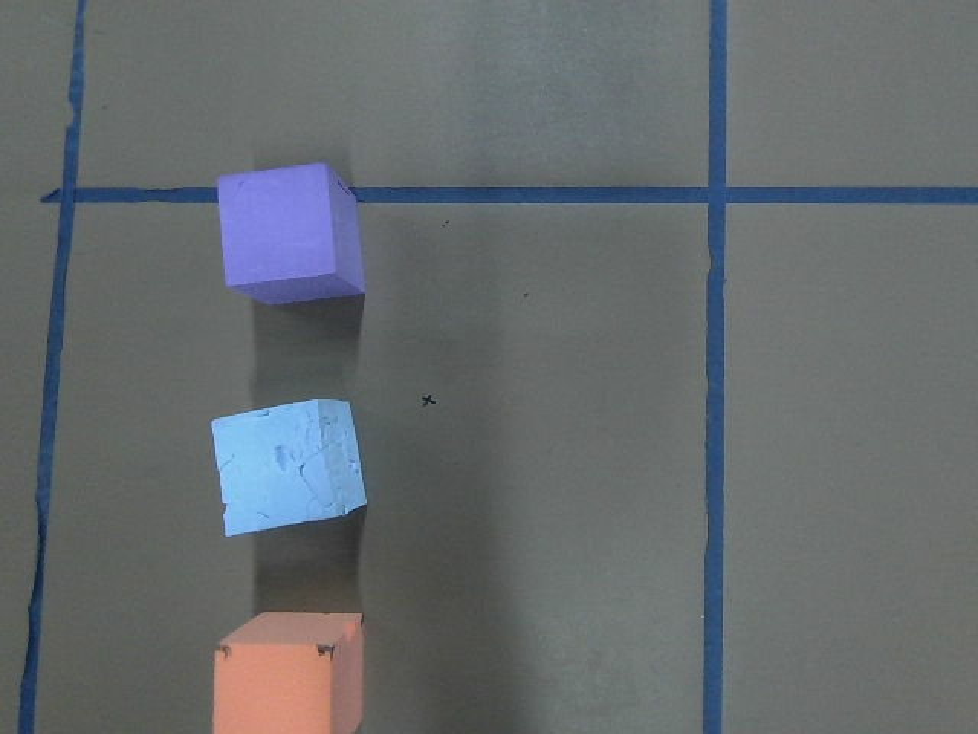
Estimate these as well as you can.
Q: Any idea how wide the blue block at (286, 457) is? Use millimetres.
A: 76
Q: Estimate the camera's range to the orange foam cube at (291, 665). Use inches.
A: 13.7
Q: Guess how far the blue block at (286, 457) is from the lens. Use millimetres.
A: 363
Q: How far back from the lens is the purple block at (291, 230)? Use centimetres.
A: 36.9
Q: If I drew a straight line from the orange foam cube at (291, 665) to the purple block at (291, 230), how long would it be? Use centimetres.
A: 22.0
